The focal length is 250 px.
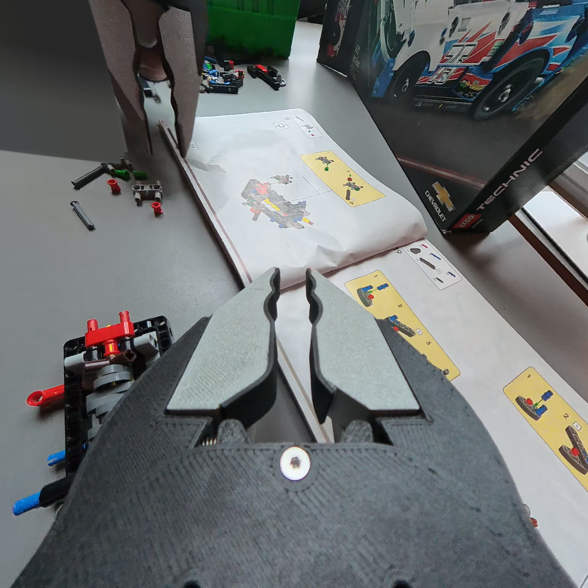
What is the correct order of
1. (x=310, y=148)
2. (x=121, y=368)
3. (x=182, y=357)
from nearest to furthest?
(x=182, y=357), (x=121, y=368), (x=310, y=148)

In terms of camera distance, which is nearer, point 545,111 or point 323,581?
point 323,581

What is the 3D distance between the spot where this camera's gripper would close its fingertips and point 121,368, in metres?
0.106

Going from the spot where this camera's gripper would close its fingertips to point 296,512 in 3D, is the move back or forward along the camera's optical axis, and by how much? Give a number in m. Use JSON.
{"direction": "back", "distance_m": 0.109}

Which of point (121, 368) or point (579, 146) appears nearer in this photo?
point (121, 368)

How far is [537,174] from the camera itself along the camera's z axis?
0.210 m

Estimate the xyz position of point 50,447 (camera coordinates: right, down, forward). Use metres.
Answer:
(-0.126, 0.080, 0.128)

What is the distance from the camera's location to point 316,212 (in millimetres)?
239

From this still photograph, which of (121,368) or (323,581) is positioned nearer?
(323,581)

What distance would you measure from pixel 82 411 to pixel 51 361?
4.2 centimetres

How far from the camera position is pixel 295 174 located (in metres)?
0.271

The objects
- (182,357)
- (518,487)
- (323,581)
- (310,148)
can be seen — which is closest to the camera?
(323,581)

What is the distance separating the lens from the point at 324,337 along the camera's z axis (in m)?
0.086

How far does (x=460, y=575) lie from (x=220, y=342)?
0.073m

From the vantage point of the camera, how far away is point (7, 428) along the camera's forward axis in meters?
0.129

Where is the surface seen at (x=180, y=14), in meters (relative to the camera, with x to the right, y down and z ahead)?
(-0.088, -0.217, 0.192)

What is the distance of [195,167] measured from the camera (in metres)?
0.250

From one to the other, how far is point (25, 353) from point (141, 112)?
7.45 inches

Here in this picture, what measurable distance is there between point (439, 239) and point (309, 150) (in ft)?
0.604

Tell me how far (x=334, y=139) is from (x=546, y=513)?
1.280 feet

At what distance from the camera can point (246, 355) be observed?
0.260ft

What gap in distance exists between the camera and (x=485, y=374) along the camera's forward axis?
184 millimetres

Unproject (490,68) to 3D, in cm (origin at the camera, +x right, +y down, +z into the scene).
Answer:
(16.7, -19.1, 20.9)

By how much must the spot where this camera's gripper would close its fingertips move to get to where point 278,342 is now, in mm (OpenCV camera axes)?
(-10, 48, 22)

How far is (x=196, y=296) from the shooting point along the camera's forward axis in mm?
184

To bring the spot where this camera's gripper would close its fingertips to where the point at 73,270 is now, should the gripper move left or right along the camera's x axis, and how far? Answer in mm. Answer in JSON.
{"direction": "left", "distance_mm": 160}

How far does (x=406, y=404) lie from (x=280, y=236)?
17.2cm
